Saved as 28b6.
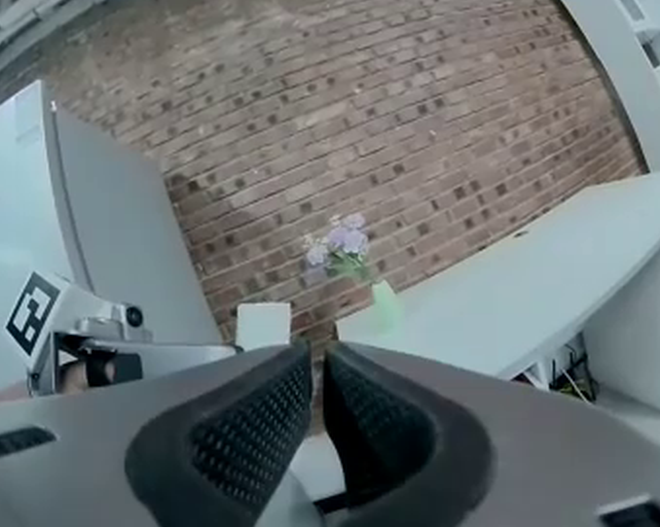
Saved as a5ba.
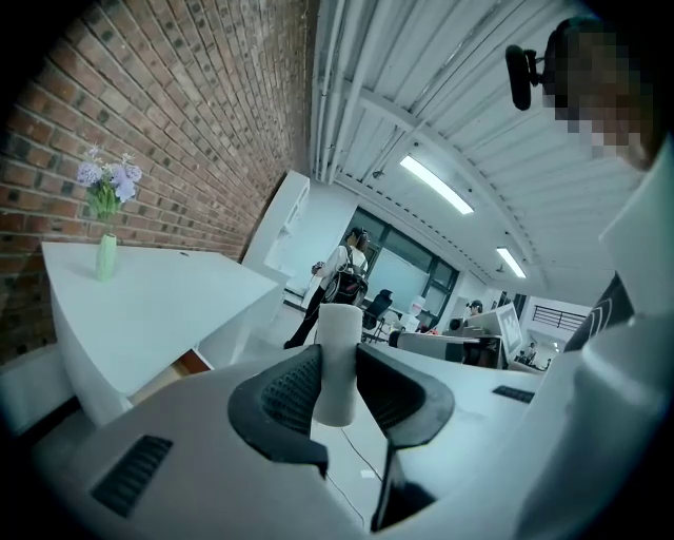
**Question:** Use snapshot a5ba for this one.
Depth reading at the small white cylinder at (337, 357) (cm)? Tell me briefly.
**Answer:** The camera is 9.8 centimeters from the small white cylinder at (337, 357).

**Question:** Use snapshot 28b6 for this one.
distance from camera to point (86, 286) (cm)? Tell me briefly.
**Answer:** Somewhere near 44.4 centimeters.

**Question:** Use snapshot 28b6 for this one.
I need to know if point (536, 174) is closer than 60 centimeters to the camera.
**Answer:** No.

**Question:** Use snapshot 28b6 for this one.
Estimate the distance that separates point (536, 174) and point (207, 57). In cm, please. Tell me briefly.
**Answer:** 153.8 centimeters or so.

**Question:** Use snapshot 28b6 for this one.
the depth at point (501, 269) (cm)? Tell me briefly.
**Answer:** Around 85.6 centimeters.

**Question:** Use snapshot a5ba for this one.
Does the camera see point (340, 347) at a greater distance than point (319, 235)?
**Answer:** No.

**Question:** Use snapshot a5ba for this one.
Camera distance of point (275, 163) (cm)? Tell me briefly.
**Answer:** Somewhere near 145.6 centimeters.

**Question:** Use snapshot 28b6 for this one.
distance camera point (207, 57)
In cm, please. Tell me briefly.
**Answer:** It's 98.2 centimeters away.

